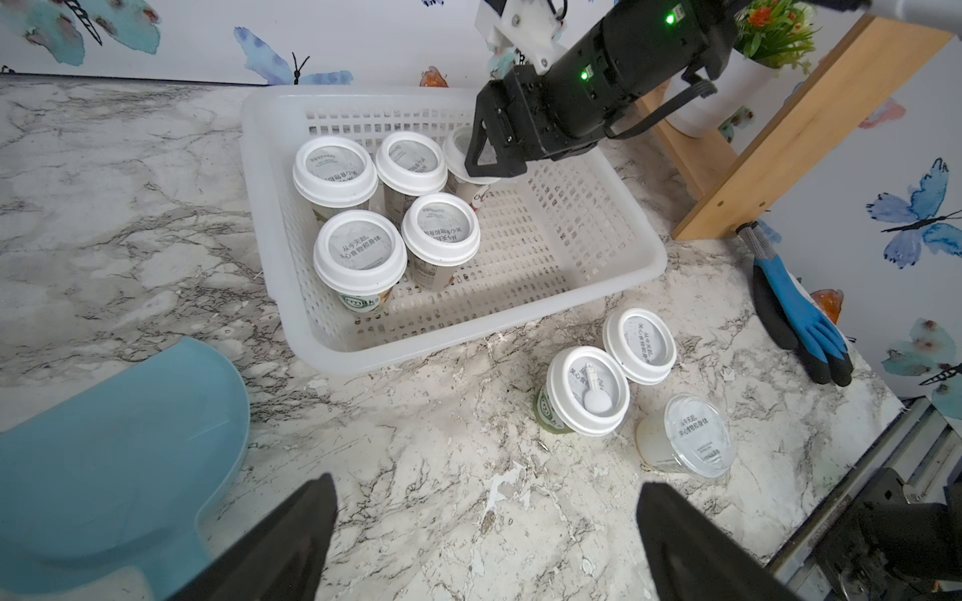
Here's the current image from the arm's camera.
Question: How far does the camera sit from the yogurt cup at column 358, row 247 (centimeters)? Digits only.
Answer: 26.2

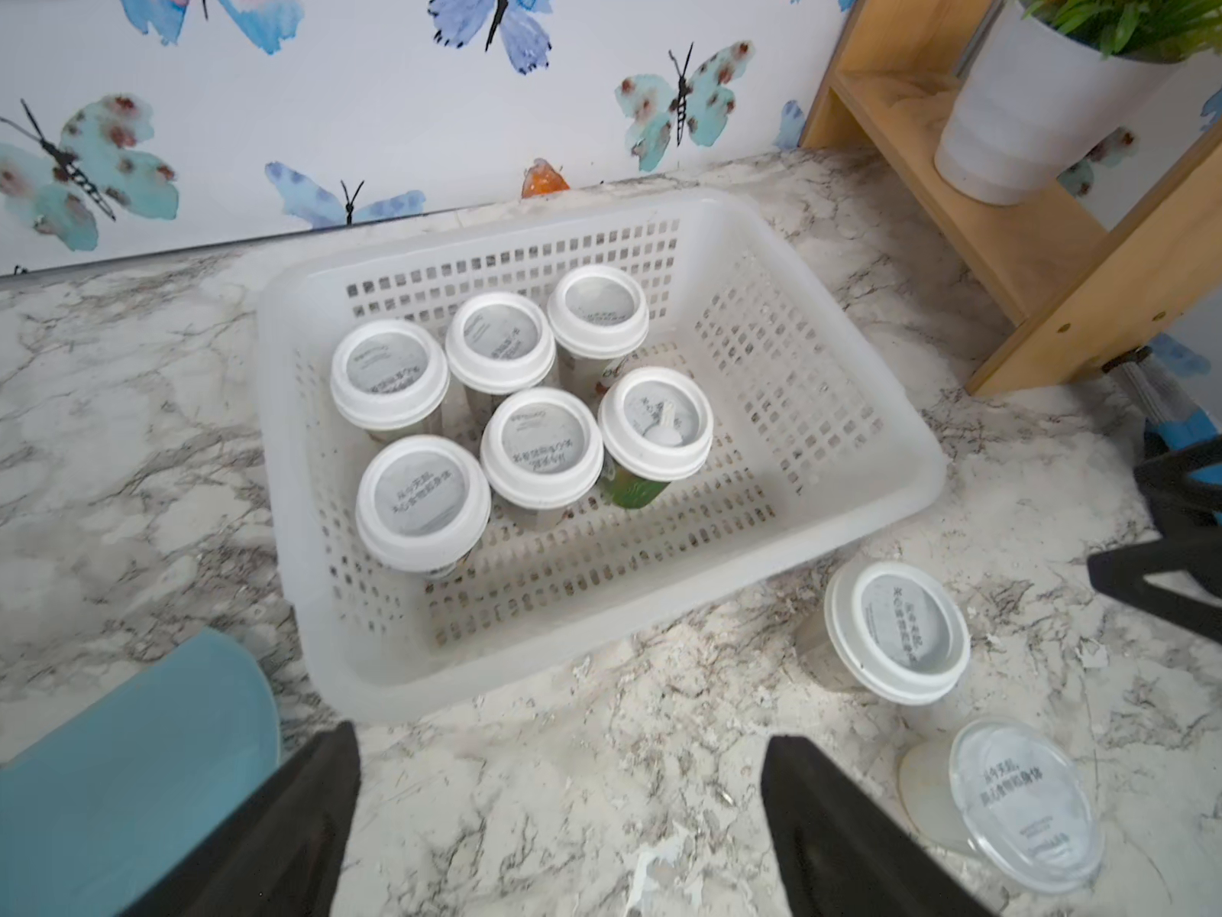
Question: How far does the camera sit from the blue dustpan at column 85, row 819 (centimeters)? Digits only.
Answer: 26.2

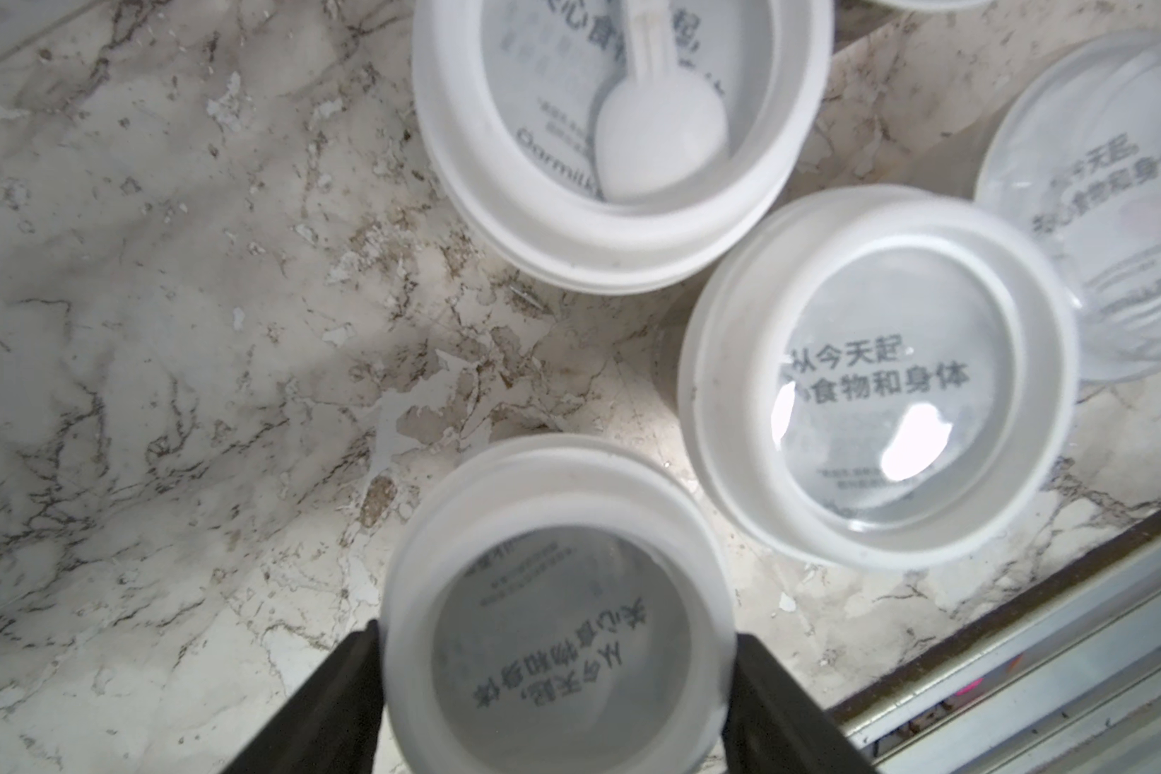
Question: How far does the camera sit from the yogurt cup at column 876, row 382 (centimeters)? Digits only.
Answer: 9.0

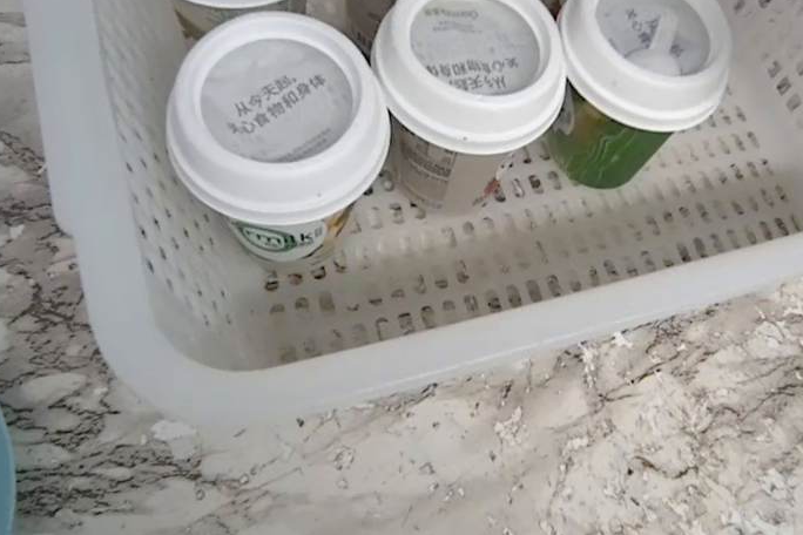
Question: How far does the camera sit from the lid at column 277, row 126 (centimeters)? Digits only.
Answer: 25.2

